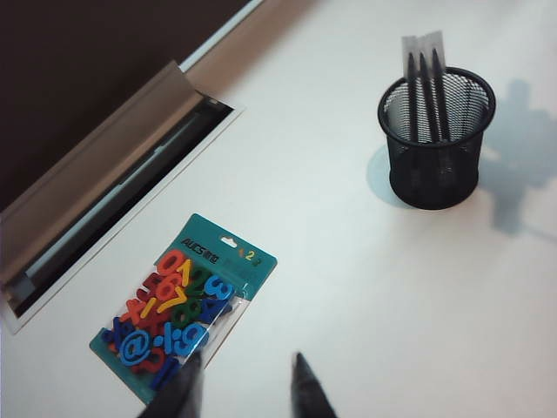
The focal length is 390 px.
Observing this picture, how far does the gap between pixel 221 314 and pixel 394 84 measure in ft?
0.883

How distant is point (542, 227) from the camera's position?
0.343 metres

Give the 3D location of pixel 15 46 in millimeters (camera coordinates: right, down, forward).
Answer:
(-302, -182, 440)

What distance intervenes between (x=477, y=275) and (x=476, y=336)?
52 mm

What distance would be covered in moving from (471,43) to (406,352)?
0.377m

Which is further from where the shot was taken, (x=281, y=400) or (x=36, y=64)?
(x=36, y=64)

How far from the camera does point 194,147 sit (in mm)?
533

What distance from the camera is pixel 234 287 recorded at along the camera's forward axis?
1.308 ft

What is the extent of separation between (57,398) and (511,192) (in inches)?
19.00

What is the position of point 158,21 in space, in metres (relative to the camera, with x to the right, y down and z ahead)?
(-0.175, -0.261, 0.548)

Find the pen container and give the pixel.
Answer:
[437,138]

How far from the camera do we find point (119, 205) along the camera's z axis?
51.7 centimetres

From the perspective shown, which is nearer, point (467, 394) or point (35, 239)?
point (467, 394)

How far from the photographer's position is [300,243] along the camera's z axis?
40.6cm

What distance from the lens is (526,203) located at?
359mm

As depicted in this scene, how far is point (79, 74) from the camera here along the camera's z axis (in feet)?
1.658

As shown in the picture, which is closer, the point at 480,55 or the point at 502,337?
the point at 502,337

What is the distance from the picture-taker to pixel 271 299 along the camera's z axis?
383 mm
